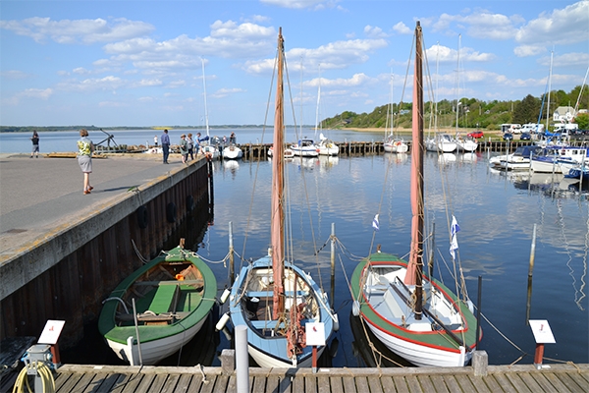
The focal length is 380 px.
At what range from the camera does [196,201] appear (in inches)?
1197

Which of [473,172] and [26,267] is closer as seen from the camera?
[26,267]

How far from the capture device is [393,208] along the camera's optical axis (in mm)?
28438

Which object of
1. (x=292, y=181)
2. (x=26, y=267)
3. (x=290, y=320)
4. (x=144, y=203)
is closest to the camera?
(x=26, y=267)

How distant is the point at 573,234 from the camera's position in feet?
69.5

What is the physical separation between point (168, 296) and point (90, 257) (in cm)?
238

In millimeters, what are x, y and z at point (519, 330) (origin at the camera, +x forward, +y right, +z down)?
(11719, 6879, 4092)

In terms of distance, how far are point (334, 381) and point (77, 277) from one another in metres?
7.01

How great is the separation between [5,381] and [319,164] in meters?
53.8

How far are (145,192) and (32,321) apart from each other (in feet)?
27.9

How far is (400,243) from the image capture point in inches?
800

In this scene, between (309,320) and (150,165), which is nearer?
(309,320)

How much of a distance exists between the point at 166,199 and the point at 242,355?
1612 centimetres

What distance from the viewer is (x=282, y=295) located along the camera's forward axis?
9.62 metres

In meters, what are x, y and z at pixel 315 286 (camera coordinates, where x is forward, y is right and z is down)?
(11.29, 0.62, 2.64)

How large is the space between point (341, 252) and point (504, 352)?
928cm

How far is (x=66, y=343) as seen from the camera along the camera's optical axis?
30.1ft

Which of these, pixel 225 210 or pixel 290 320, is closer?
pixel 290 320

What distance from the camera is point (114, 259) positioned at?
1234 cm

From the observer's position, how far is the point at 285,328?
9.05 meters

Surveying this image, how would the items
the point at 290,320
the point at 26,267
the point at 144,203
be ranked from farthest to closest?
the point at 144,203 > the point at 290,320 > the point at 26,267

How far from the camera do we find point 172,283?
1195 centimetres

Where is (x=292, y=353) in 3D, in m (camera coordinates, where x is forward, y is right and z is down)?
(7.94, -0.05, 3.24)
